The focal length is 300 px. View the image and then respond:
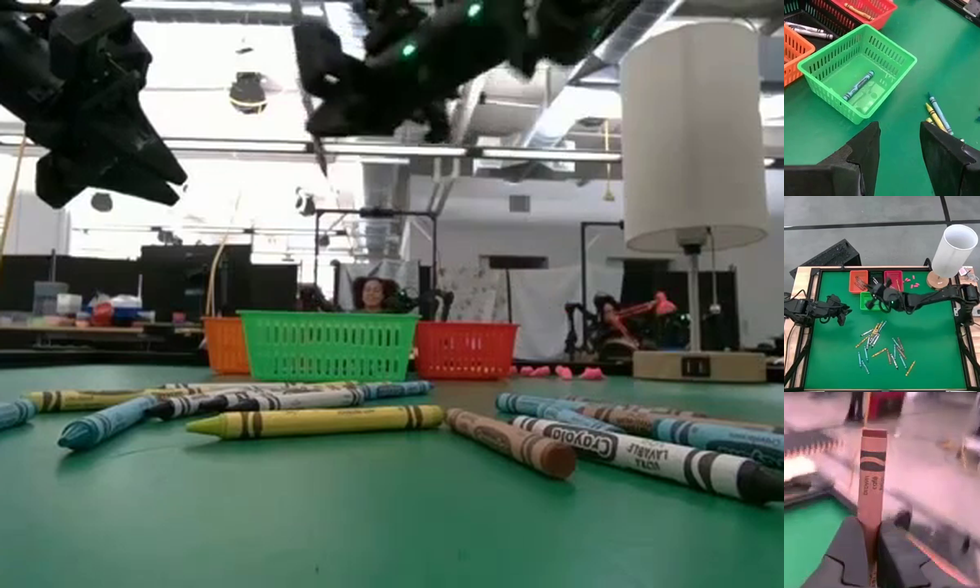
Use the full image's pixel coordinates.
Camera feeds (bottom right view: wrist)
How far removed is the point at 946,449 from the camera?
331.1 cm

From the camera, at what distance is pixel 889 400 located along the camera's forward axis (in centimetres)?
357.7

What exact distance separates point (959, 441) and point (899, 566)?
3.661m

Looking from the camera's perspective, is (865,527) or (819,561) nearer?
(865,527)

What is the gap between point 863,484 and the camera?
98 millimetres

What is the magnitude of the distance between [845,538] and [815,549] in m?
0.372

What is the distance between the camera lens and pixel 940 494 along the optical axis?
2435 mm

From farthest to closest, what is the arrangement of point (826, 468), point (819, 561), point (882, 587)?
point (826, 468), point (819, 561), point (882, 587)

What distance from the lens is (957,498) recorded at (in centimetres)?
243.7

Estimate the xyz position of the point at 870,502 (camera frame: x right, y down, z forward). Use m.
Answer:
(-0.004, 0.004, 0.100)

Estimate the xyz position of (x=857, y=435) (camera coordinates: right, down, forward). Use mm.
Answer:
(-253, -549, 3054)

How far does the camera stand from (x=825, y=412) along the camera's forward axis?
351.0 centimetres

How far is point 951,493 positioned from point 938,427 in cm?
170.6

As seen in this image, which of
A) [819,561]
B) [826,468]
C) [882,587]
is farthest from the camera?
[826,468]

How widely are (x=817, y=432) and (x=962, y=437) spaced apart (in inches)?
68.62

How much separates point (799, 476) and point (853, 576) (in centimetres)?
53.4

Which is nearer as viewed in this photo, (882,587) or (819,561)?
(882,587)

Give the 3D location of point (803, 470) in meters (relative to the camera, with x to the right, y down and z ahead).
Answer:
(-0.163, -0.041, 0.611)

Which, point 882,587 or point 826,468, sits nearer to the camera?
point 882,587

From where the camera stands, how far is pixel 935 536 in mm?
964

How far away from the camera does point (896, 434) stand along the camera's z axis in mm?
3505

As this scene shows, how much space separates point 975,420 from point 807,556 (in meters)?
4.316

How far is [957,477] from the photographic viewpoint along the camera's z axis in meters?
2.776
